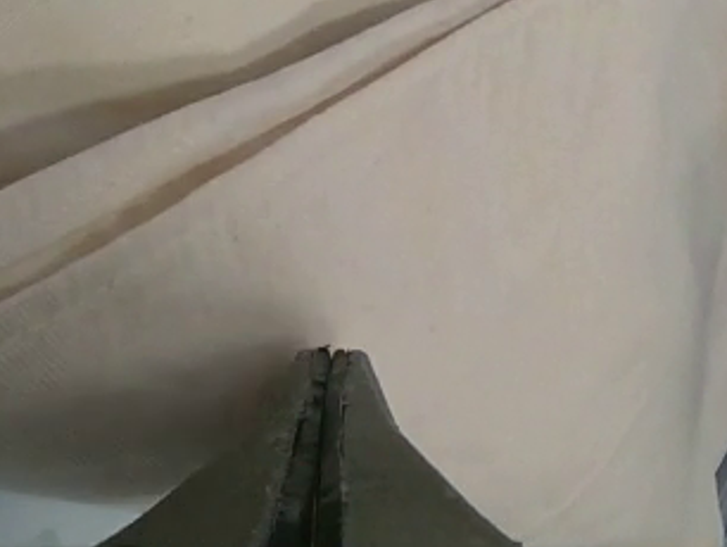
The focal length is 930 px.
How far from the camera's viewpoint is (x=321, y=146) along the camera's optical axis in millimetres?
186

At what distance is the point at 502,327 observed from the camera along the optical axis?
0.288 m

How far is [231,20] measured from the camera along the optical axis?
16.7 centimetres

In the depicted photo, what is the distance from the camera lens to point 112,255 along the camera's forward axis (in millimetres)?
149

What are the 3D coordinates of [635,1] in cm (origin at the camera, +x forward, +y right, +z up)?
(31.4, 9.5, 9.5)

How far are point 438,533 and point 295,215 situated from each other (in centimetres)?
11.2

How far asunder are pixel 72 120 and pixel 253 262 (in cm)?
4.6

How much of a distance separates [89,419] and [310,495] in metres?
0.075

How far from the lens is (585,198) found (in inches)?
12.52

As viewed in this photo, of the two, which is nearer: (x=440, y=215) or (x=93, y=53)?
(x=93, y=53)

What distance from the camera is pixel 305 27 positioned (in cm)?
18.4

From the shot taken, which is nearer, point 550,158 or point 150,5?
point 150,5

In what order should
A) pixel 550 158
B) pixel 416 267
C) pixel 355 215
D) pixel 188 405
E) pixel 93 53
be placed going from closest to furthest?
pixel 93 53, pixel 188 405, pixel 355 215, pixel 416 267, pixel 550 158

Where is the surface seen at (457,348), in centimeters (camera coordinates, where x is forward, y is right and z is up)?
(26.5, 2.7, -2.1)

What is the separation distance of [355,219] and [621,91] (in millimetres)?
160

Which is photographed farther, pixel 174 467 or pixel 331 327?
pixel 331 327

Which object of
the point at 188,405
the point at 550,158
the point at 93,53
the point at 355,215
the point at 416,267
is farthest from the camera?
the point at 550,158

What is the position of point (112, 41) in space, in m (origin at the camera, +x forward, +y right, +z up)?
(0.148, -0.040, 0.037)

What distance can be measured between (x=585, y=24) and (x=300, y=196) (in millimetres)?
142

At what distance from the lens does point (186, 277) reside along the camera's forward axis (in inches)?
6.46

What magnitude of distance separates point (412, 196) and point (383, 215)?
0.039ft

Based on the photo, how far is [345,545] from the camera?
7.7cm

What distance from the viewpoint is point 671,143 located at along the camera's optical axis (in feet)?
1.270
